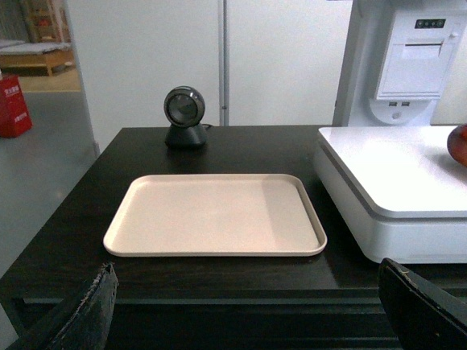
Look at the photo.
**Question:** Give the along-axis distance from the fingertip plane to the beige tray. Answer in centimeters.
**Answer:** 35.0 cm

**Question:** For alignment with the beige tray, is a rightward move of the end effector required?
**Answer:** No

